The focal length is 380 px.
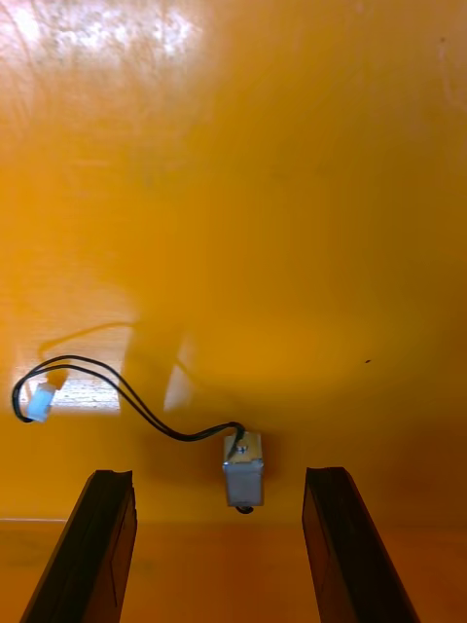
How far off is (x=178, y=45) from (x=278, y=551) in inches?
5.67

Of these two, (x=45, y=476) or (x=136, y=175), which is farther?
(x=45, y=476)

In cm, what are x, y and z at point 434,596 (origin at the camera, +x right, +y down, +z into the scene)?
(6.5, 9.1, 11.7)

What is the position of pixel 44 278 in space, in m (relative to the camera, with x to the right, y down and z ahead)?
(-0.041, -0.005, 0.087)

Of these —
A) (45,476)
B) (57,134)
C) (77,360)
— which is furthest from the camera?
(45,476)

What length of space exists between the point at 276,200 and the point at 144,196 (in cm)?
2.7

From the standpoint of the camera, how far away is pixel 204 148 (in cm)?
7.4

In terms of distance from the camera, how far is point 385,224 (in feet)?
0.27

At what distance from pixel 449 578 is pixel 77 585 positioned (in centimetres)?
11.7

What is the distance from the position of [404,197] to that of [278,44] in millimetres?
38

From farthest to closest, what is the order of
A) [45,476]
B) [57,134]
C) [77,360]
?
1. [45,476]
2. [77,360]
3. [57,134]

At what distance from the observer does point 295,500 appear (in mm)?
124

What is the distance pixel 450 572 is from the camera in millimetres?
122

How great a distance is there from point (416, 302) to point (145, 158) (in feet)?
0.23

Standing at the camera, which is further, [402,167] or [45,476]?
[45,476]

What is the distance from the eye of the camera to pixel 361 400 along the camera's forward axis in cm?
10.4

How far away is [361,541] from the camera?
77mm

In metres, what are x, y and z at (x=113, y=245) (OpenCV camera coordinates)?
(-0.024, -0.012, 0.084)

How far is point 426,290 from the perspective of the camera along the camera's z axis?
88 mm

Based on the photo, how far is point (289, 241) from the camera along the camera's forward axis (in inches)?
3.27

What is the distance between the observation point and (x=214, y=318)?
0.302 ft

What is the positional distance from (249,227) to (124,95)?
0.113ft
